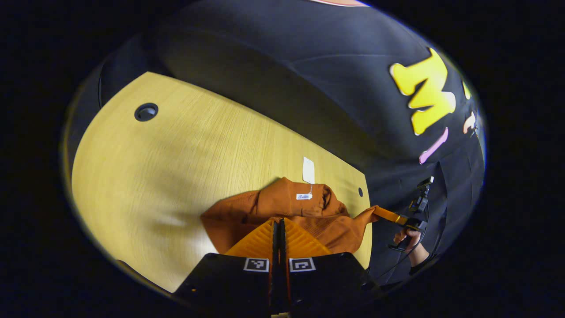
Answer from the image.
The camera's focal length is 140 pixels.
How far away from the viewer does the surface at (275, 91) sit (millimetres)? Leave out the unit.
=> 309
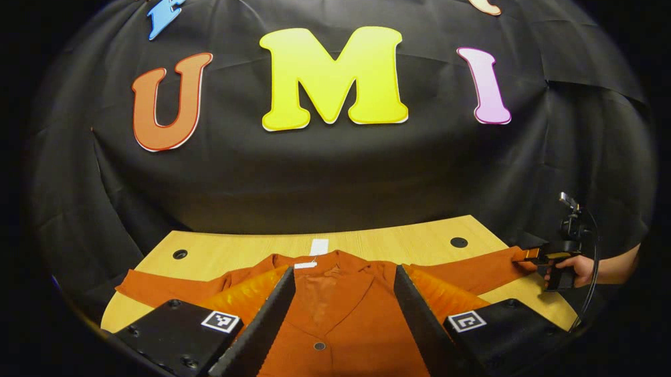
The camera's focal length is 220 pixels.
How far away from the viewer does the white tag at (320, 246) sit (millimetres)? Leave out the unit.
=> 595
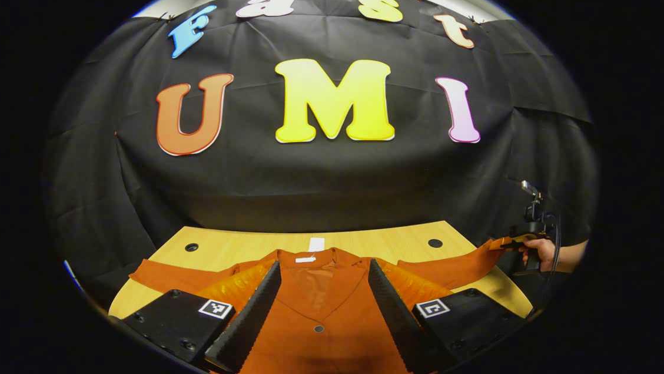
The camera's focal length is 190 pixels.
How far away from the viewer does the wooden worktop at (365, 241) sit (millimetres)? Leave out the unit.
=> 610
